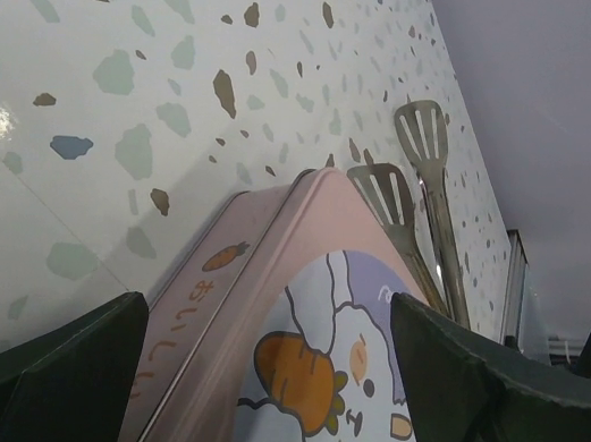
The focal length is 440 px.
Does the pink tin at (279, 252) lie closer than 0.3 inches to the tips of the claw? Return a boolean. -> False
